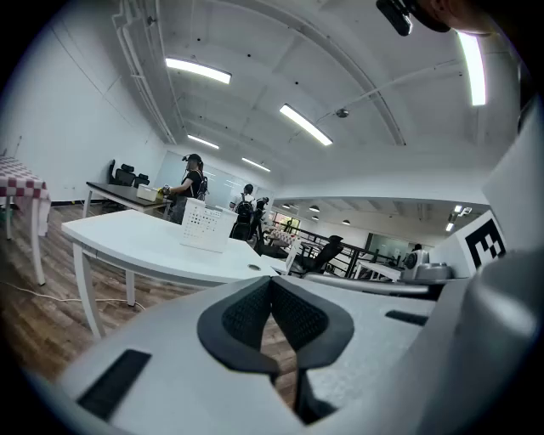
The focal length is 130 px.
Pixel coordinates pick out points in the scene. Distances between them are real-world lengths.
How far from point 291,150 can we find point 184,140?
4.58 metres

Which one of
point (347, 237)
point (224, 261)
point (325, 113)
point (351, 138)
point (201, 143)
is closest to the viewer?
point (224, 261)

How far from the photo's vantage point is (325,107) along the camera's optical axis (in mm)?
2169

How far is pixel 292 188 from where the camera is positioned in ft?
17.79

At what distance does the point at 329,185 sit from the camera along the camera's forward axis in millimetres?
3701

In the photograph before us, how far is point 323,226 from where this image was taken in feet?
19.69

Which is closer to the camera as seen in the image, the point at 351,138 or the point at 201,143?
the point at 351,138

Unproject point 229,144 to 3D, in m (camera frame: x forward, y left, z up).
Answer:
(5.022, 1.831, 3.128)

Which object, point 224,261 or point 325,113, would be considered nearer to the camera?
point 224,261

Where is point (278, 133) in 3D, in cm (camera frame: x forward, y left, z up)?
(383.1, -24.4, 272.1)

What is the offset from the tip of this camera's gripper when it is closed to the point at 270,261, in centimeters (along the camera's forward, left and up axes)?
(169.7, 1.3, -61.8)

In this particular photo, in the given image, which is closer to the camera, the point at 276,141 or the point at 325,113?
the point at 325,113

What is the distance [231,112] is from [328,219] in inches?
234.72

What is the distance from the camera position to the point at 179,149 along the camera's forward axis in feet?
14.47

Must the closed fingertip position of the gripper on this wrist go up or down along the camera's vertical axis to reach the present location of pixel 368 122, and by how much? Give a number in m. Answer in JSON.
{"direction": "up", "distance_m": 2.069}

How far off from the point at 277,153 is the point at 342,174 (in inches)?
114.30

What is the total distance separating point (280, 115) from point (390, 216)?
6372mm

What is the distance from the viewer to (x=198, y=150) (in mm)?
4778

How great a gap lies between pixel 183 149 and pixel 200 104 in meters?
2.21

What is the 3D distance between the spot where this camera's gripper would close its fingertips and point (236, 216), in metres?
0.52

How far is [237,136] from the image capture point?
174.82 inches

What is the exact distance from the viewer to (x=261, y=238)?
221.4 centimetres

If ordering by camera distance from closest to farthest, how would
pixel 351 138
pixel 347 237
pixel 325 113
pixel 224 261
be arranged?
pixel 224 261
pixel 325 113
pixel 351 138
pixel 347 237

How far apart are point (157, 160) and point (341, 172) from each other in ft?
21.51

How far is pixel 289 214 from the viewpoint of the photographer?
600.4cm

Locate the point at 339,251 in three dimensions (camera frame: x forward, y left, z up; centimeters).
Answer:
(207.5, -121.9, -65.1)

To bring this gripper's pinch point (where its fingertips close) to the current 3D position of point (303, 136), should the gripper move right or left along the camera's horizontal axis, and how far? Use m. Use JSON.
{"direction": "right", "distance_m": 1.004}
